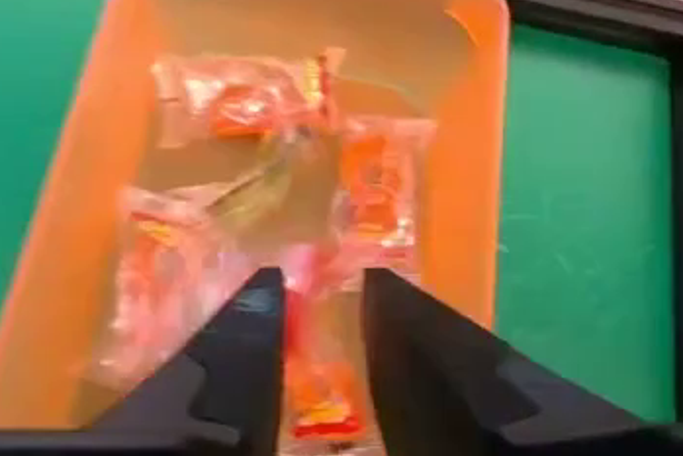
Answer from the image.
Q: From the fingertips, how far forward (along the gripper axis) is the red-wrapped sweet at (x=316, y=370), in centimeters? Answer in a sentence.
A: The red-wrapped sweet at (x=316, y=370) is 9.4 centimetres ahead.
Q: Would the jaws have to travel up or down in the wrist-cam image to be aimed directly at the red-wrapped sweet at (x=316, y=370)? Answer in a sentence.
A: Move down in the image.
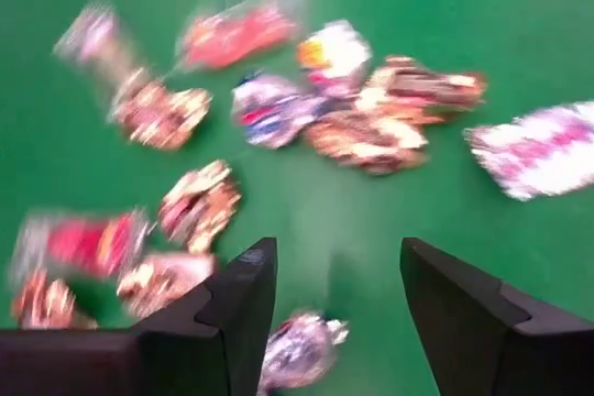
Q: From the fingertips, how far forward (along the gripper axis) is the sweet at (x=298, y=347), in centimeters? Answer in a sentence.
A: The sweet at (x=298, y=347) is 1.7 centimetres ahead.
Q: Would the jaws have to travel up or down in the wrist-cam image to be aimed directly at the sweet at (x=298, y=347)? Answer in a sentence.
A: Move down in the image.
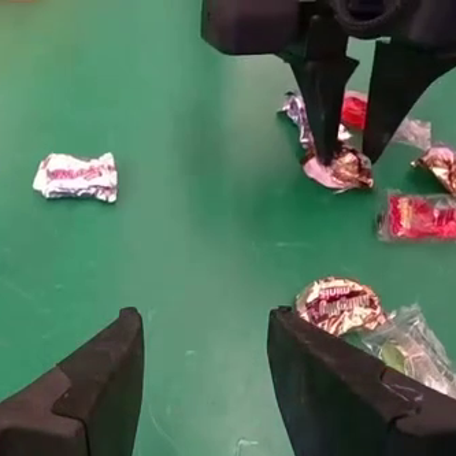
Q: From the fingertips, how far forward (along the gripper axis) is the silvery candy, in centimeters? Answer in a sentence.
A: The silvery candy is 18.6 centimetres ahead.
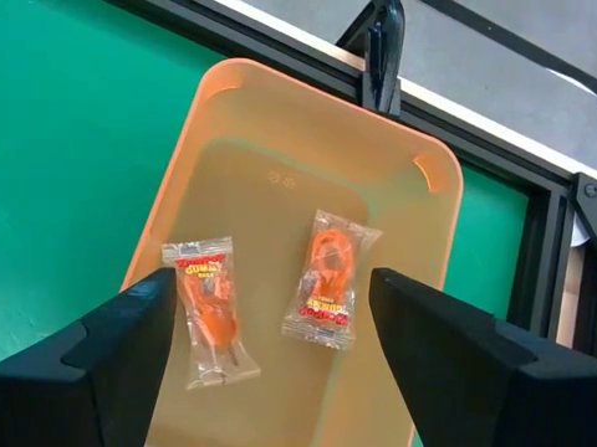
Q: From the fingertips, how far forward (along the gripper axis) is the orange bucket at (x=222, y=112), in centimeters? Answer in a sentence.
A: The orange bucket at (x=222, y=112) is 11.9 centimetres ahead.
